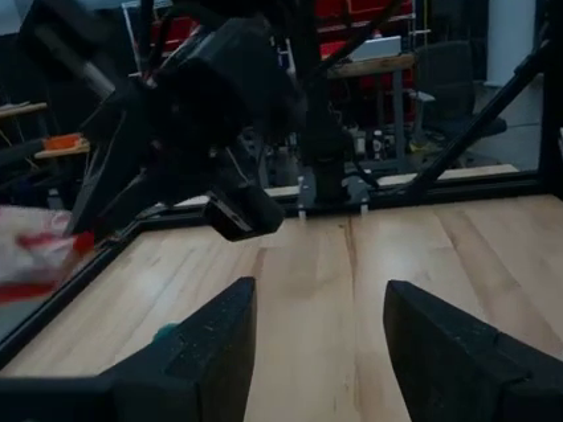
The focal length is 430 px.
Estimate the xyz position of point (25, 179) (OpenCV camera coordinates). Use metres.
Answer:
(-2.045, -0.252, 3.446)

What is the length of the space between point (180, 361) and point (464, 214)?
677mm

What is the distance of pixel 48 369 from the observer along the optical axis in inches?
17.84

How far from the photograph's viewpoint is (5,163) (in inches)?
133.79

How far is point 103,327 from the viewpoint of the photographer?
0.519 m

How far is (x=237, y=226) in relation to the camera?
1.012ft

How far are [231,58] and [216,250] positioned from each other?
0.489 m

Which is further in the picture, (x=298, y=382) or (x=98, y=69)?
(x=298, y=382)

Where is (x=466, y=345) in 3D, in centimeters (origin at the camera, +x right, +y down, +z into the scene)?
(3.0, 2.2, 6.8)

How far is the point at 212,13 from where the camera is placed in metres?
0.290

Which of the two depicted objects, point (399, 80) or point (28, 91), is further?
point (28, 91)

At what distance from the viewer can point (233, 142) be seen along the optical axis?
0.266m

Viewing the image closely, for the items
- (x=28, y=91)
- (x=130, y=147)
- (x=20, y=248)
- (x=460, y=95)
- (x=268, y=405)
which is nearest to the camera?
(x=20, y=248)

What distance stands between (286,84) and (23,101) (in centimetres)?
441.4

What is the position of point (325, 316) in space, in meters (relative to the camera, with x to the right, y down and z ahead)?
(0.048, 0.118, 0.470)

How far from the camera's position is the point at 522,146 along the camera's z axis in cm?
356.2

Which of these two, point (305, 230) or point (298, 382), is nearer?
point (298, 382)

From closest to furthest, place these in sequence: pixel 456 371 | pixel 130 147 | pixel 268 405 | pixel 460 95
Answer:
pixel 456 371
pixel 130 147
pixel 268 405
pixel 460 95

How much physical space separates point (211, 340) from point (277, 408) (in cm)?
31.9

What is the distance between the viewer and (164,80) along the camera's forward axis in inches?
9.70

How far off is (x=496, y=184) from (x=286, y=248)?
1.221 ft

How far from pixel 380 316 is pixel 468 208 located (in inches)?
12.91

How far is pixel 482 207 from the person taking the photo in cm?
68.6
